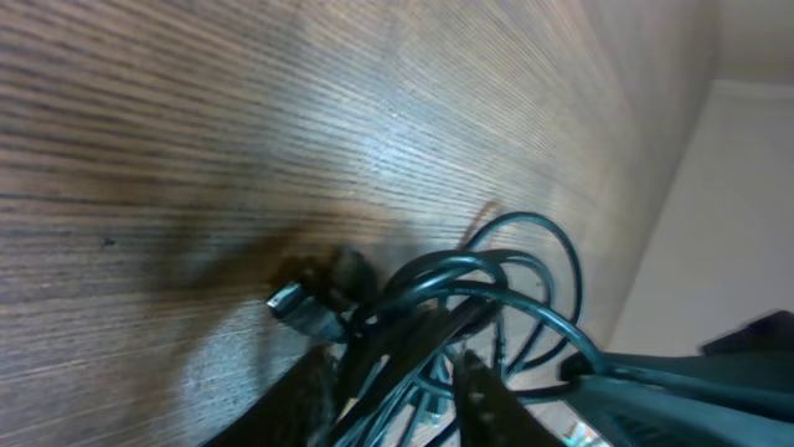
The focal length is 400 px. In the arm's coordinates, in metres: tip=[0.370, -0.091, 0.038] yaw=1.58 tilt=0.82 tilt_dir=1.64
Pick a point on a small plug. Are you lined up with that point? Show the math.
Small plug: at (288, 304)
Spot straight below the gripper: (270, 280)
Gap right in the picture ≈ 0.003 m
Gap up in the picture ≈ -0.009 m
Picture right, in the arm's axes = (cos(yaw), sin(yaw)) = (cos(1.58), sin(1.58)) = (-0.009, 1.000)
Picture up, in the arm's axes = (-sin(yaw), cos(yaw)) = (-1.000, -0.009)
Move = gap right × picture right + gap up × picture up = 0.003 × (-0.009, 1.000) + (-0.009) × (-1.000, -0.009) = (0.009, 0.003) m
Goal = tip + move = (0.370, -0.091) + (0.009, 0.003) = (0.379, -0.088) m
Length of the move = √(0.009² + 0.003²) = 0.009 m
Lined up (within 0.02 m)? 0.009 < 0.02, so yes
